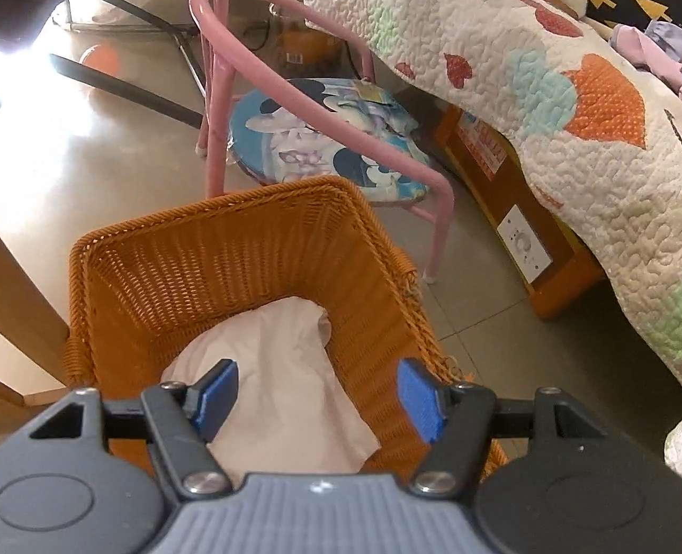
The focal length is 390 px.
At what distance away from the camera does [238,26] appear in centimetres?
85.2

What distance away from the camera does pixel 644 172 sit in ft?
0.863

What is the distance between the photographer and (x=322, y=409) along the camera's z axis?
41.4 centimetres

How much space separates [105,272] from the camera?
0.332 metres

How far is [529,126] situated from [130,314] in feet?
1.557

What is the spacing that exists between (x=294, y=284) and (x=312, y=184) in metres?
0.140

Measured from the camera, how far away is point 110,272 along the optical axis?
337 mm

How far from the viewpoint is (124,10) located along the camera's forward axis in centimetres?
79.3

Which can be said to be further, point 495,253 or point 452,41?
point 495,253

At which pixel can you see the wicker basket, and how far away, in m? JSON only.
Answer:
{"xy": [218, 257], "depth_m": 0.405}

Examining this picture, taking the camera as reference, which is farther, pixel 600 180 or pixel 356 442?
pixel 356 442

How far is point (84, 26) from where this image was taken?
0.810 metres

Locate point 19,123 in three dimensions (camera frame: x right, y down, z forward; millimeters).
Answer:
(-702, -340, 601)

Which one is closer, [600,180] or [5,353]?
[600,180]

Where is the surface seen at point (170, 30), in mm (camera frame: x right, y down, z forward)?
(-445, -655, 824)

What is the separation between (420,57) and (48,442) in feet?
1.767

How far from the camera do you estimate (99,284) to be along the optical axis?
0.318m

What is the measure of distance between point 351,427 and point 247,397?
120 millimetres
